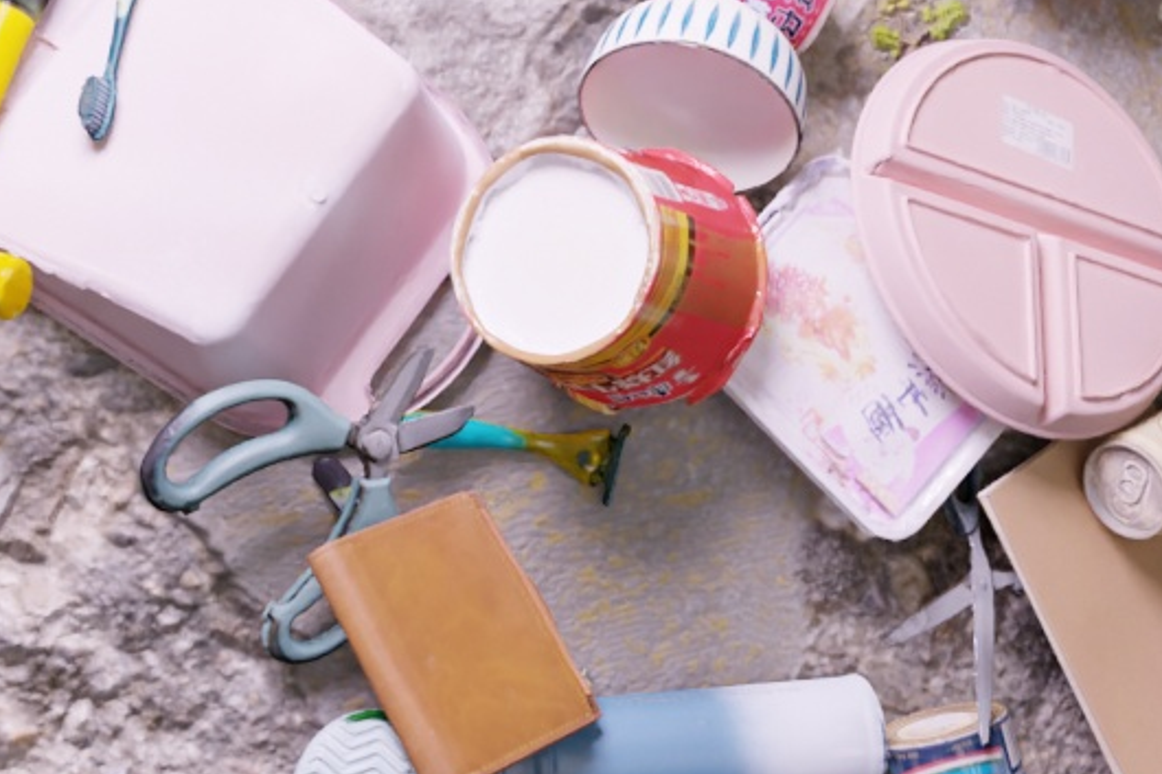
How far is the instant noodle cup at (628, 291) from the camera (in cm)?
97.3
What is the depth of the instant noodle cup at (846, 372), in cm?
106.2
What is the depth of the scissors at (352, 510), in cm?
95.7
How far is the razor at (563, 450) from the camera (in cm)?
102.2
